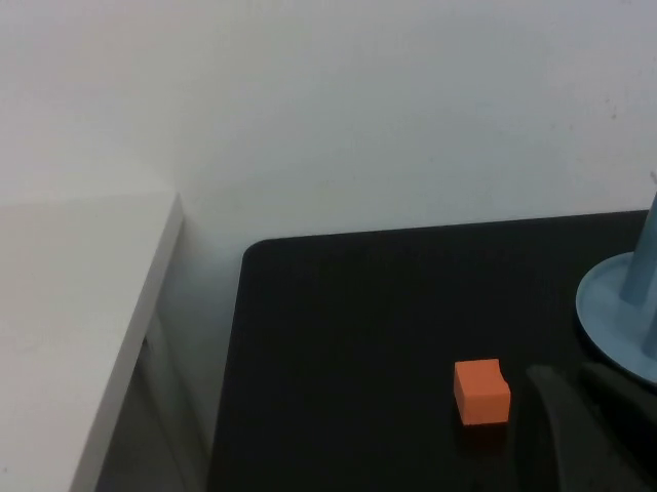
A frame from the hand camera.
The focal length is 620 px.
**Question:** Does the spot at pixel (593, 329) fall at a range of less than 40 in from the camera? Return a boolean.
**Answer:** True

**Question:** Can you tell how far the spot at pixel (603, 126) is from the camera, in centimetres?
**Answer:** I'd estimate 68.7 cm.

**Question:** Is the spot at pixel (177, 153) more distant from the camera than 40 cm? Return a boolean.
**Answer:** True

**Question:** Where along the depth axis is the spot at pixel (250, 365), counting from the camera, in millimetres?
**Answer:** Somewhere near 601 mm.

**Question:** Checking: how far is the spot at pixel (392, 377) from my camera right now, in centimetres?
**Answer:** Somewhere near 56.9 cm.

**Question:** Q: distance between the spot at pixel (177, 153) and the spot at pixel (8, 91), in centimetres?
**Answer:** I'd say 18.3 cm.

